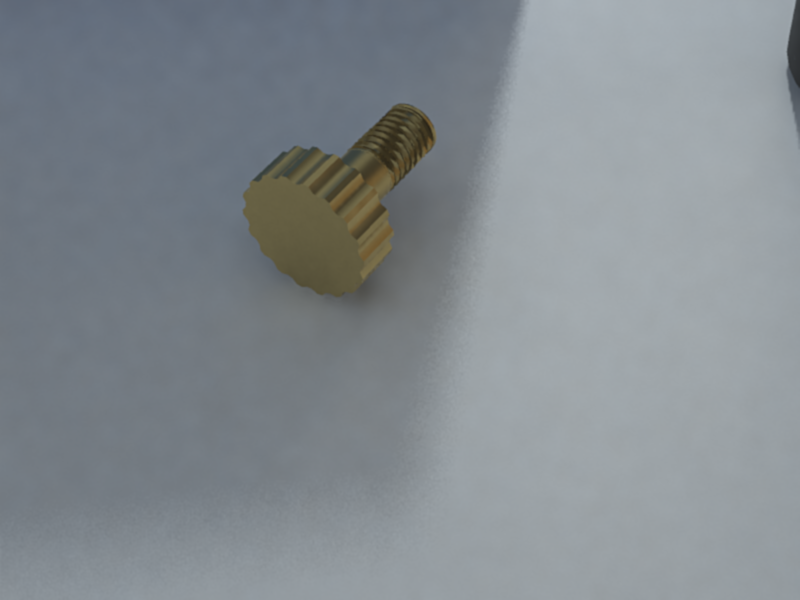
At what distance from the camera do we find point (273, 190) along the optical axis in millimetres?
398

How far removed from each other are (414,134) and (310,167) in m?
0.04

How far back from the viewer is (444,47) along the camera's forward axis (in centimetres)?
48.8

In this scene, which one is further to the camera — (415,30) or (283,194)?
(415,30)

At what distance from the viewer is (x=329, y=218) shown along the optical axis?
392 millimetres

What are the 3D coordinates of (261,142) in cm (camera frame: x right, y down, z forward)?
(-4.0, -4.5, 45.9)

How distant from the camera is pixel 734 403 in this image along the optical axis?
388 mm

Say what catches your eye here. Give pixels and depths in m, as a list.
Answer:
- bolt [336,203]: 0.390 m

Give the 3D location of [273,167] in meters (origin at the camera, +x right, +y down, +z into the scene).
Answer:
(-0.032, -0.033, 0.398)

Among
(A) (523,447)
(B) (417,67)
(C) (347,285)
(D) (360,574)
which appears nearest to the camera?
(D) (360,574)

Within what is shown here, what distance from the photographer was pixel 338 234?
39.4cm

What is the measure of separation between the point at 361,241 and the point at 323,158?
2.4cm

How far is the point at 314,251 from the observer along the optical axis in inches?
15.93

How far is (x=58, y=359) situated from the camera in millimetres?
403

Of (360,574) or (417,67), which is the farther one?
(417,67)

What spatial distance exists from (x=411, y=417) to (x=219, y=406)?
4.7 centimetres

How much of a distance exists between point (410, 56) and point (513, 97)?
37mm

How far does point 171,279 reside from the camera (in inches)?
16.59
